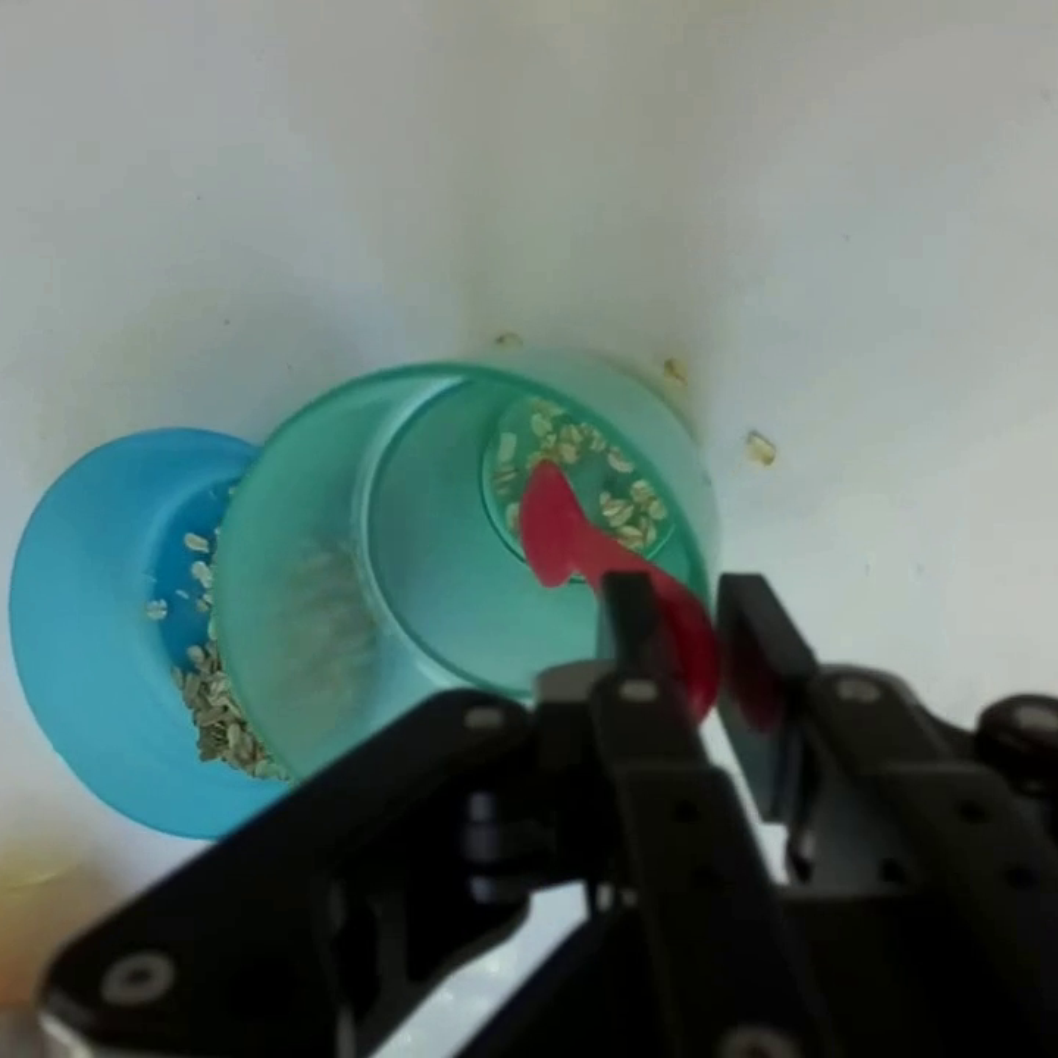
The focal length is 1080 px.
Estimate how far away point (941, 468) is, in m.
0.291
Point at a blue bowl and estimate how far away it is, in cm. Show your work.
Position in the image: (78, 634)
Endpoints: (128, 437), (154, 829)
Apparent size = sqrt((154 - 128)**2 + (829 - 437)**2) = 393 px
True size ~ 11.6 cm
Depth = focal length * true size / apparent size = 1080 * 11.6 / 393 = 31.9 cm
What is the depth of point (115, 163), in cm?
34.6
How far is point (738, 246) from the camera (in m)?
0.295
